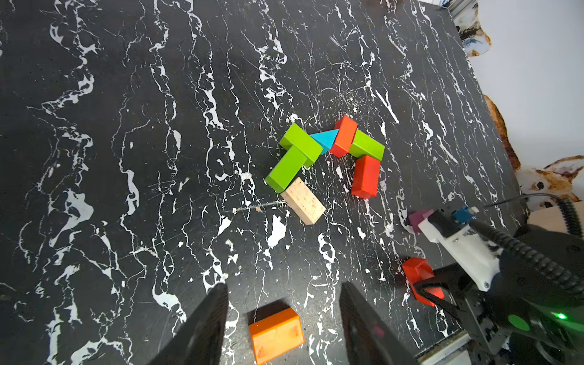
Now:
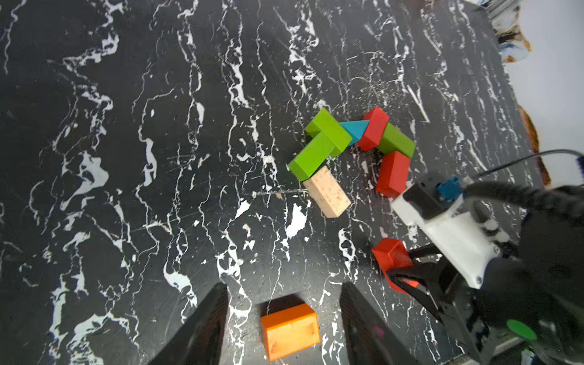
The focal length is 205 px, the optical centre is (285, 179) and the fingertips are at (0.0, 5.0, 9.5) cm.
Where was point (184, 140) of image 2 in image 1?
[163, 167]
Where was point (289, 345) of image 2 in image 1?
[275, 348]
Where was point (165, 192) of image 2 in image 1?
[148, 219]
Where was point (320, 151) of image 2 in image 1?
[293, 163]
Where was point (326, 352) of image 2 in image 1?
[313, 351]
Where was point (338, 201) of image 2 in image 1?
[313, 209]
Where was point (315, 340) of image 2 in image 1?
[300, 341]
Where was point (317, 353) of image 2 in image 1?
[305, 353]
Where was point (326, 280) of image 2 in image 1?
[309, 284]
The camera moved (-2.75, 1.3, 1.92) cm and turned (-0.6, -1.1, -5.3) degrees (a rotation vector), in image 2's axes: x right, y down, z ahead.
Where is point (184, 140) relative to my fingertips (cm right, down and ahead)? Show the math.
Match in image 1: (163, 167)
Lens distortion: small
Without the rotation = (163, 167) rotated by (0.6, 1.1, 5.3) degrees = (170, 154)
Shift in x = 170 - 184 = -14 px
Pixels from centre = 170 - 285 = -115 px
Depth = (focal length * move right - pixels from centre * move ahead) / shift = (205 * (-2.75) - (-115) * 1.92) / (-14) = (-563.75 - (-220.8)) / (-14) = -342.95 / (-14) = 24.5 cm
Right of the camera ~ -12.1 cm
Down from the camera ~ -4.3 cm
From the fingertips = (right, down, depth) - fingertips = (-12.1, -4.3, 24.5) - (0.0, 5.0, 9.5) = (-12.1, -9.3, 15.0) cm
Is that point where the fingertips would close? no
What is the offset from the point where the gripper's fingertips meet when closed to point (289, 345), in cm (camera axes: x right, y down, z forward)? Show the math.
Match in image 1: (275, 348)
Lens distortion: small
Without the rotation = (275, 348) rotated by (0.6, 1.1, 5.3) degrees = (264, 343)
Shift in x = 264 - 289 = -25 px
Pixels from centre = 264 - 285 = -21 px
Depth = (focal length * move right - pixels from centre * move ahead) / shift = (205 * (-2.75) - (-21) * 1.92) / (-25) = (-563.75 - (-40.32)) / (-25) = -523.43 / (-25) = 20.9 cm
Right of the camera ~ 0.4 cm
Down from the camera ~ 15.9 cm
From the fingertips = (right, down, depth) - fingertips = (0.4, 15.9, 20.9) - (0.0, 5.0, 9.5) = (0.4, 10.9, 11.4) cm
Is that point where the fingertips would close? no
